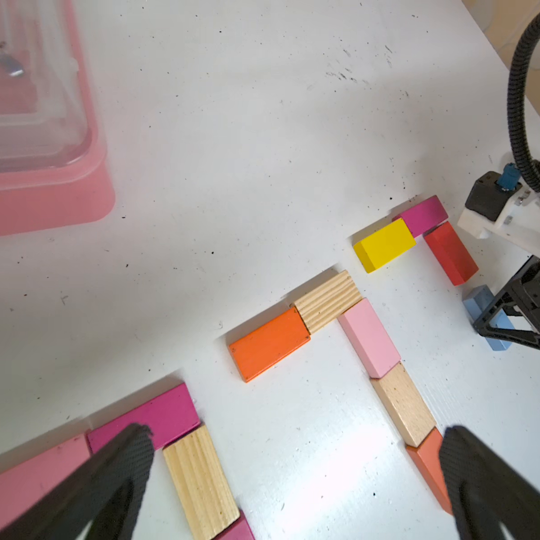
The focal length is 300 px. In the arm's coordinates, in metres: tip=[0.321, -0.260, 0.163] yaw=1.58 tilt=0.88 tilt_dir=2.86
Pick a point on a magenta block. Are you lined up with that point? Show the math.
Magenta block: pixel (169, 415)
Where the gripper would land, going straight down: (233, 413)
Gap right in the picture: about -0.044 m
Gap up in the picture: about 0.000 m
Picture right, in the arm's axes = (cos(yaw), sin(yaw)) = (cos(1.58), sin(1.58)) = (-0.009, 1.000)
Picture up, in the arm's axes = (-sin(yaw), cos(yaw)) = (-1.000, -0.009)
Move = gap right * picture right + gap up * picture up = -0.044 * (-0.009, 1.000) + 0.000 * (-1.000, -0.009) = (0.000, -0.044) m
New position = tip + move = (0.321, -0.260) + (0.000, -0.044) = (0.321, -0.304) m
Distance to move = sqrt(0.000^2 + (-0.044)^2) = 0.044 m
Lined up (within 0.02 m)? 0.044 >= 0.02, so no
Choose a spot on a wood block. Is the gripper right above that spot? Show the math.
Wood block: pixel (208, 503)
Where the gripper would land, going straight down: (233, 413)
Gap right in the picture: about -0.014 m
Gap up in the picture: about -0.049 m
Picture right, in the arm's axes = (cos(yaw), sin(yaw)) = (cos(1.58), sin(1.58)) = (-0.009, 1.000)
Picture up, in the arm's axes = (-sin(yaw), cos(yaw)) = (-1.000, -0.009)
Move = gap right * picture right + gap up * picture up = -0.014 * (-0.009, 1.000) + (-0.049) * (-1.000, -0.009) = (0.049, -0.014) m
New position = tip + move = (0.321, -0.260) + (0.049, -0.014) = (0.370, -0.274) m
Distance to move = sqrt(0.049^2 + (-0.014)^2) = 0.051 m
Lined up (within 0.02 m)? 0.051 >= 0.02, so no
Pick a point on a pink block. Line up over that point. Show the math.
Pink block: pixel (361, 323)
Where the gripper would land, going straight down: (233, 413)
Gap right in the picture: about 0.102 m
Gap up in the picture: about 0.065 m
Picture right, in the arm's axes = (cos(yaw), sin(yaw)) = (cos(1.58), sin(1.58)) = (-0.009, 1.000)
Picture up, in the arm's axes = (-sin(yaw), cos(yaw)) = (-1.000, -0.009)
Move = gap right * picture right + gap up * picture up = 0.102 * (-0.009, 1.000) + 0.065 * (-1.000, -0.009) = (-0.066, 0.101) m
New position = tip + move = (0.321, -0.260) + (-0.066, 0.101) = (0.255, -0.159) m
Distance to move = sqrt((-0.066)^2 + 0.101^2) = 0.121 m
Lined up already (within 0.02 m)? 0.121 >= 0.02, so no
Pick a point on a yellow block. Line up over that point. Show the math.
Yellow block: pixel (385, 244)
Where the gripper would land, going straight down: (233, 413)
Gap right in the picture: about 0.132 m
Gap up in the picture: about 0.139 m
Picture right, in the arm's axes = (cos(yaw), sin(yaw)) = (cos(1.58), sin(1.58)) = (-0.009, 1.000)
Picture up, in the arm's axes = (-sin(yaw), cos(yaw)) = (-1.000, -0.009)
Move = gap right * picture right + gap up * picture up = 0.132 * (-0.009, 1.000) + 0.139 * (-1.000, -0.009) = (-0.140, 0.131) m
New position = tip + move = (0.321, -0.260) + (-0.140, 0.131) = (0.181, -0.129) m
Distance to move = sqrt((-0.140)^2 + 0.131^2) = 0.192 m
Lined up already (within 0.02 m)? 0.192 >= 0.02, so no
